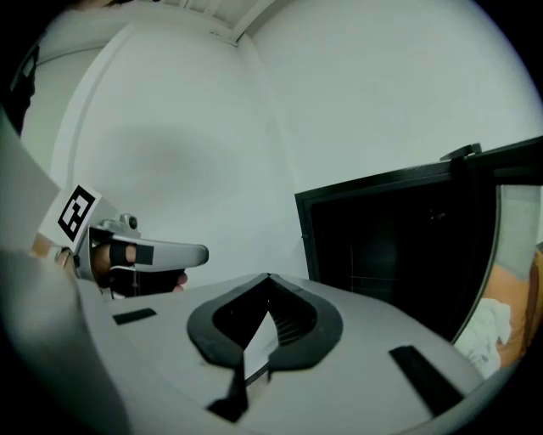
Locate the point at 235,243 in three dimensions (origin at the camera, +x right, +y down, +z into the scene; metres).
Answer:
(-0.161, 0.136, 0.563)

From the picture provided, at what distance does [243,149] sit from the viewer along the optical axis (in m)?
0.65

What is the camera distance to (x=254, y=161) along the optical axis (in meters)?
0.70

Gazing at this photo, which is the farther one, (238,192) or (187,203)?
(238,192)

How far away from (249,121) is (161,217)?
72.1cm

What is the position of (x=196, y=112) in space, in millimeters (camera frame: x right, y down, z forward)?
(-357, -484, 470)

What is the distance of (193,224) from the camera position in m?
0.45

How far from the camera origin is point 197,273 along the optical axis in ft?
1.41

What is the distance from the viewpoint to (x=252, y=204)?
2.147 ft

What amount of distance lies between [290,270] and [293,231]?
27.3cm

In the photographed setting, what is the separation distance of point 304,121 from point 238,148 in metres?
0.37

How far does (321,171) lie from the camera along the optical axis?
0.59m

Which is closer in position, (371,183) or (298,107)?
(371,183)

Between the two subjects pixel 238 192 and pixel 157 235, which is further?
pixel 238 192

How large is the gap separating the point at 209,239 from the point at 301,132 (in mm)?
682

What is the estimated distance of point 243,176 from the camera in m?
0.64

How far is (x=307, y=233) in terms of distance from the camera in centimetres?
31.3

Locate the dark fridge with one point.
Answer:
(390, 245)
